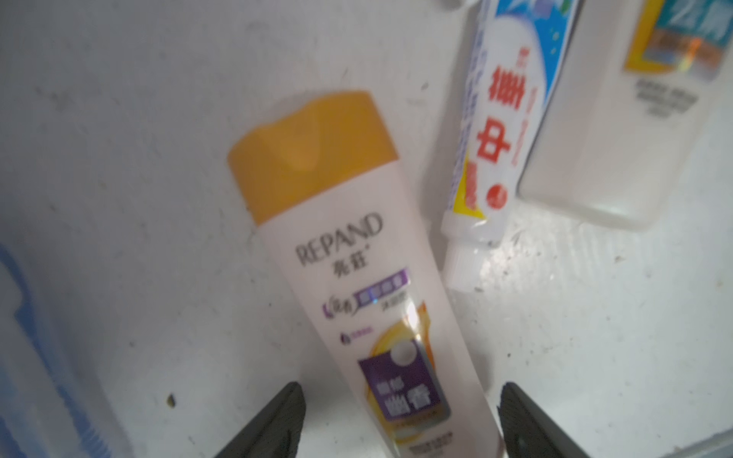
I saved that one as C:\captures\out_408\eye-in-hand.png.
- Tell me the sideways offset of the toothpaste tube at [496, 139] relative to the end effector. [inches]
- 1.2in to the right
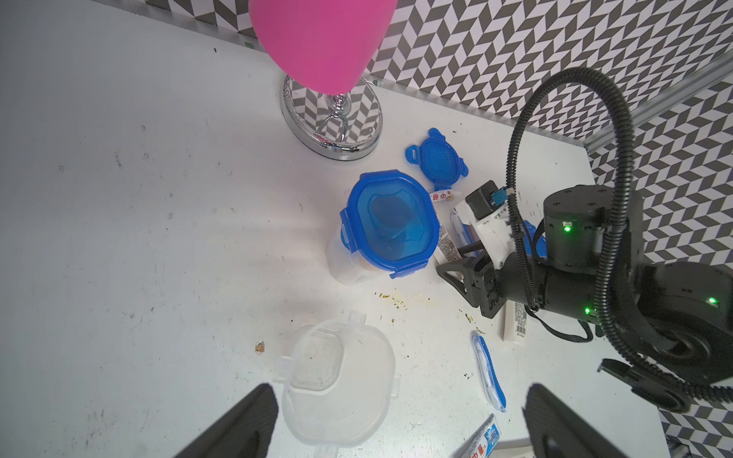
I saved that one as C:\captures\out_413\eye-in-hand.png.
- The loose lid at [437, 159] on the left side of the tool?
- no
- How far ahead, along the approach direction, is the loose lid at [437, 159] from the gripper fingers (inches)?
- 16.0in
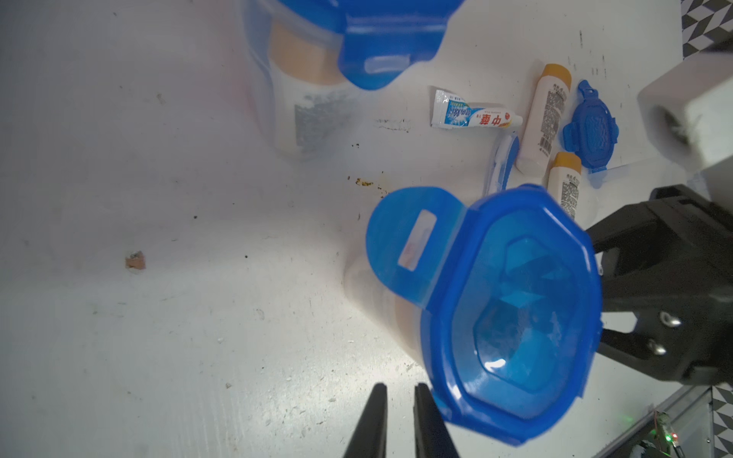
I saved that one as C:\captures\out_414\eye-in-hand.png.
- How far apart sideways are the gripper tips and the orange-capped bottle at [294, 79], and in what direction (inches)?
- 1.4in to the left
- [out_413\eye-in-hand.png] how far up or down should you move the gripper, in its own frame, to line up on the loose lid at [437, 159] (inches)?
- 0.5in up
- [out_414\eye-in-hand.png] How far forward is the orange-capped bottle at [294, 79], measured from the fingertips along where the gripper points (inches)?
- 1.9in
